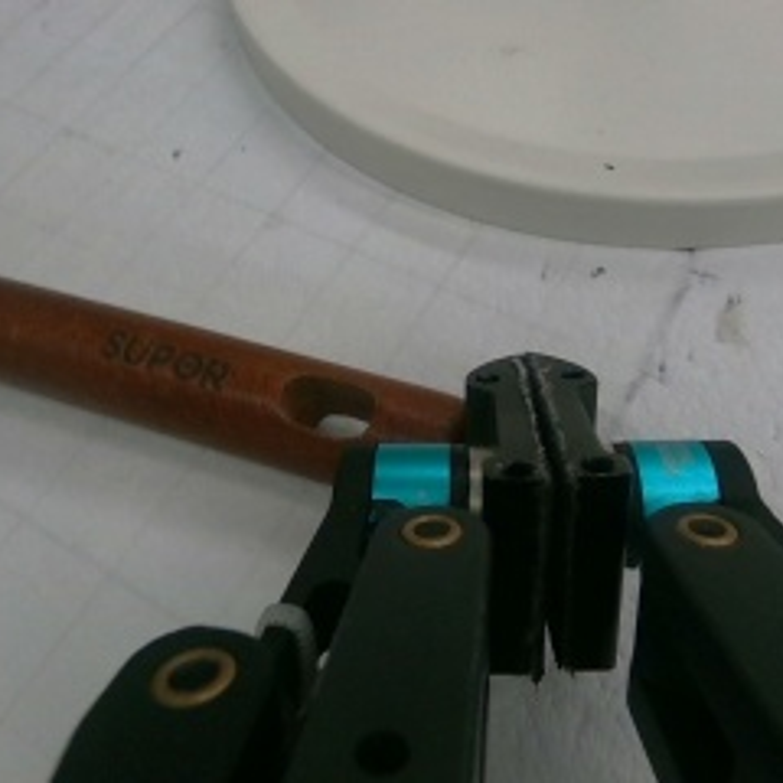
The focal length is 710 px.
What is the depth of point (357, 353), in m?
0.13
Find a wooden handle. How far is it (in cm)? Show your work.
Pixel: (213, 386)
Opposite edges: (99, 408), (125, 310)
Size in the image = √((125 - 99)² + (408 - 310)²) = 101 px
Physical size ≈ 1.6 cm
Distance = focal length × physical size / size in the image = 710 × 1.6 / 101 = 11.2 cm
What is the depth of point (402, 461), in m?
0.08
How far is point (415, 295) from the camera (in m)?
0.13
